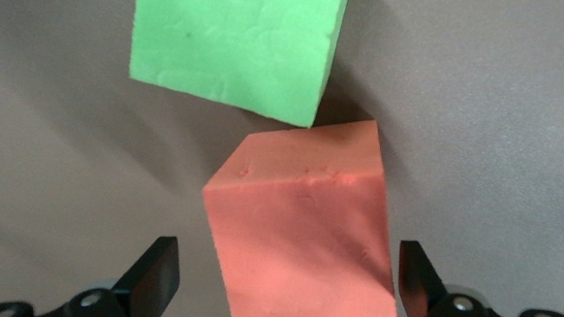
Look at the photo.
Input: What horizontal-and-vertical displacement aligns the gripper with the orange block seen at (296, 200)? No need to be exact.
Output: 5 millimeters right; 39 millimeters up
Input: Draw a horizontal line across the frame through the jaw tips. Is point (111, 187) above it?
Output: yes
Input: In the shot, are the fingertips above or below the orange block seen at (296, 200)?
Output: below
